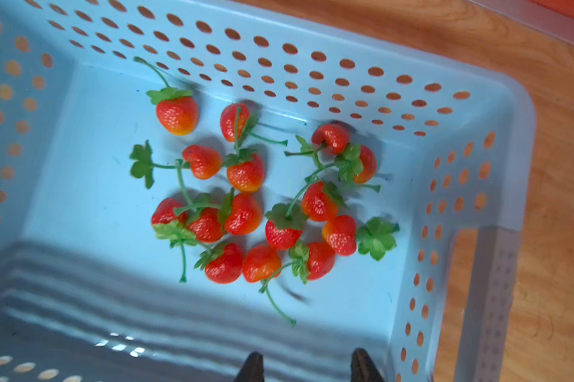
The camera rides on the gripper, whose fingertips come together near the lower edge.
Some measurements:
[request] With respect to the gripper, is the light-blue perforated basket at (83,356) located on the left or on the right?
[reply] Left
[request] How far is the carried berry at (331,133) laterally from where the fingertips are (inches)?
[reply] Right by 0.5 inches
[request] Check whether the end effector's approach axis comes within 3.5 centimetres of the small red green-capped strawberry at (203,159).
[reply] No
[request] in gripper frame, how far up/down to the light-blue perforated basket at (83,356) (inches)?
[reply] Down by 3.0 inches
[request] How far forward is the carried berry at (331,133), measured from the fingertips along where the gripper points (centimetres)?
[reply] 13.1 centimetres
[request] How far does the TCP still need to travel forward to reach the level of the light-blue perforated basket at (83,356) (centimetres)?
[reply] 5.9 centimetres
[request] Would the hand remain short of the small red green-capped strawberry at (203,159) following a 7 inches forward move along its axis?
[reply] No
